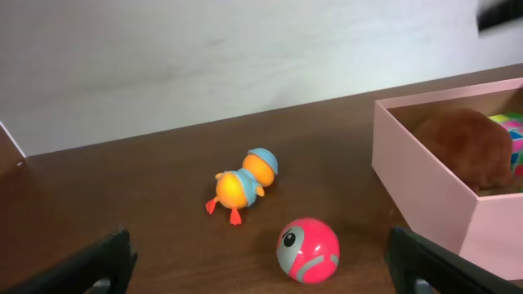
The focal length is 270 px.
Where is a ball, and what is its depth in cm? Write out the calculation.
Pixel: (307, 248)
Edge pixels: (277, 250), (338, 250)
Size in the image = 338 - 277 = 61 px
Actual size ≈ 5.4 cm
Depth = focal length × actual size / size in the image = 270 × 5.4 / 61 = 23.9 cm
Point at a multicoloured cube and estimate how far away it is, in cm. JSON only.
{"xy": [509, 121], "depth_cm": 31.9}
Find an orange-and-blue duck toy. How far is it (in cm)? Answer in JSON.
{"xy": [240, 184], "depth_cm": 33.5}
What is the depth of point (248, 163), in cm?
37.4
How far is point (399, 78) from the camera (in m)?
0.616
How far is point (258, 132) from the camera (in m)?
0.541
